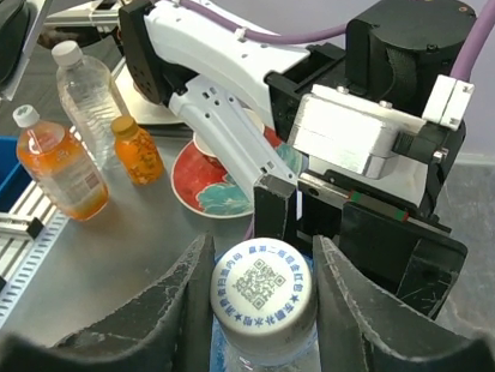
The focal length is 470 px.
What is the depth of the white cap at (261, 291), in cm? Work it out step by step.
Real size ≈ 3.2 cm
Edge pixels: (251, 240), (275, 358)
Apparent size = √((275 - 251)² + (358 - 240)²) = 120 px
Distance = focal length × real size / apparent size = 470 × 3.2 / 120 = 12.5 cm
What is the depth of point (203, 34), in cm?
40.6
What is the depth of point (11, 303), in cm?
68.9
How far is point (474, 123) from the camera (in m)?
0.76
